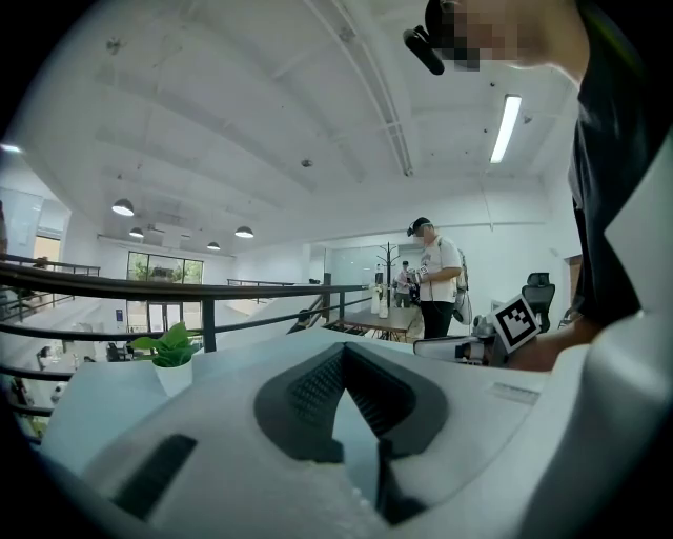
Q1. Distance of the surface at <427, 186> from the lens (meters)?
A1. approximately 2.998 meters

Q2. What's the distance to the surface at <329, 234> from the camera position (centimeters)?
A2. approximately 411.1 centimeters

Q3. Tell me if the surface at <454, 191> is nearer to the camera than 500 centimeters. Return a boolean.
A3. true

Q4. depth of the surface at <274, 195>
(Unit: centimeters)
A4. approximately 443.4 centimeters

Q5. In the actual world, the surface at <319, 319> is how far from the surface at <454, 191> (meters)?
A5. approximately 4.175 meters

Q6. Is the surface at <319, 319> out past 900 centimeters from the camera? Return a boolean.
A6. false

